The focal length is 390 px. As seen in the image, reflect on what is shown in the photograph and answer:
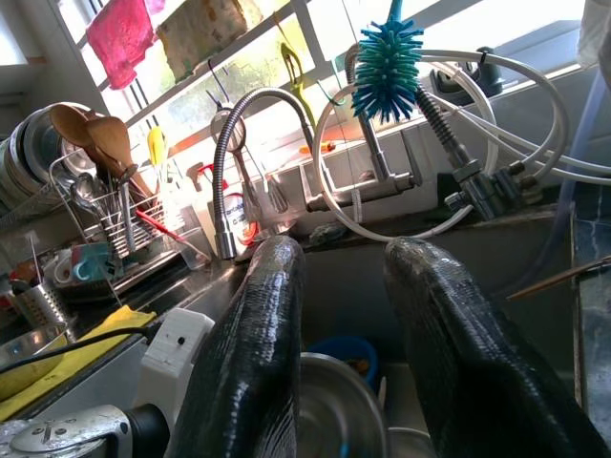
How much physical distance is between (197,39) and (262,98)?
170 mm

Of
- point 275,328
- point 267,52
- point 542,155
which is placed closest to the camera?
point 275,328

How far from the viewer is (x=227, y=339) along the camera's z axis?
2.36 inches

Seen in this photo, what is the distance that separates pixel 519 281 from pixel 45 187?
88.9 cm

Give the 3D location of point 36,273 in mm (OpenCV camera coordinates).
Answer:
(-570, 115, 800)

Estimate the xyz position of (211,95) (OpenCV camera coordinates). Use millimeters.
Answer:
(-169, -228, 692)

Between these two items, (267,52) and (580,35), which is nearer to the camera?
(580,35)

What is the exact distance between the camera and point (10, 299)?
789 millimetres

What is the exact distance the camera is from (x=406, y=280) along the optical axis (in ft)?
0.273

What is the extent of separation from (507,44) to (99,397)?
2.279 ft

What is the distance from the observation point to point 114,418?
0.222m

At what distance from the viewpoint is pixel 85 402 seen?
0.488 meters

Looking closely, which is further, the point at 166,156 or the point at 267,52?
the point at 166,156

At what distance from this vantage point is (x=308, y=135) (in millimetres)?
579

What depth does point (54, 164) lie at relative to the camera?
0.755m

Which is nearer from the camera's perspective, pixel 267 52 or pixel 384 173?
pixel 384 173

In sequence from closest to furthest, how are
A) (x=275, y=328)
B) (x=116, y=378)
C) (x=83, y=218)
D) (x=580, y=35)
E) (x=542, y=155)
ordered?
1. (x=275, y=328)
2. (x=542, y=155)
3. (x=580, y=35)
4. (x=116, y=378)
5. (x=83, y=218)

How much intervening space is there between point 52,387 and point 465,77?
2.166 feet

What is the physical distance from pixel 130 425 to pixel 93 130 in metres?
0.614

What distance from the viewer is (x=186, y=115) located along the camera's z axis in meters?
0.806

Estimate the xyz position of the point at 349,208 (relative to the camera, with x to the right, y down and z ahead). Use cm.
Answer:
(7.0, -1.8, 57.2)

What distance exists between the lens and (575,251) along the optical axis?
31.1 cm

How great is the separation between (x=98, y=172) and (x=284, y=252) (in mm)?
789
